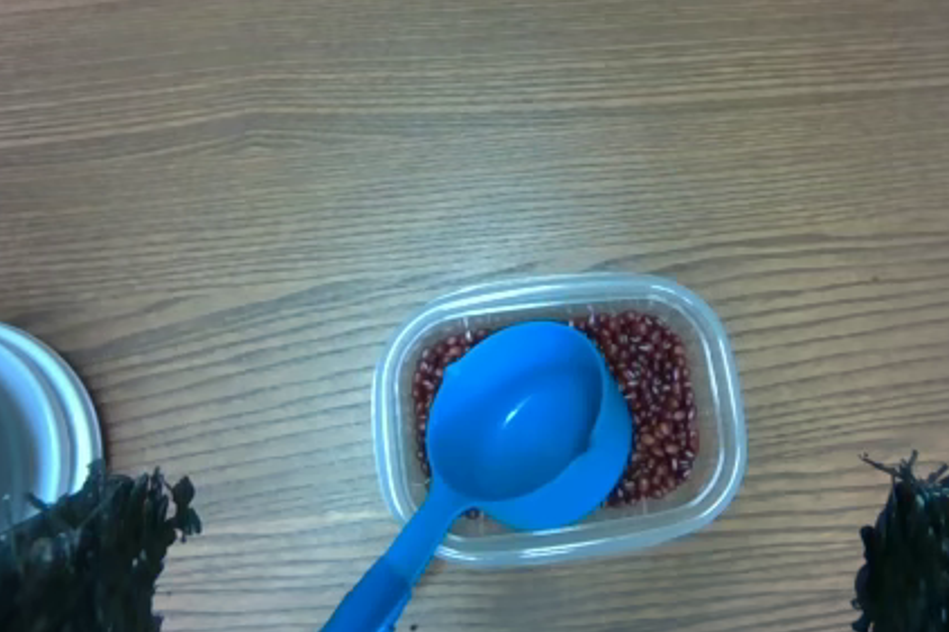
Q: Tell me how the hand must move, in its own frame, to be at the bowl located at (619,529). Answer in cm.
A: 3.9 to the right; 16.5 down; 16.3 forward
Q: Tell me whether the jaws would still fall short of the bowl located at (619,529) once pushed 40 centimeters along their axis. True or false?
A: false
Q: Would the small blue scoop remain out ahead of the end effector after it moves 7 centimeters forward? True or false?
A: true
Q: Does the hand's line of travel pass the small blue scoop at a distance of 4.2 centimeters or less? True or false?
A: false
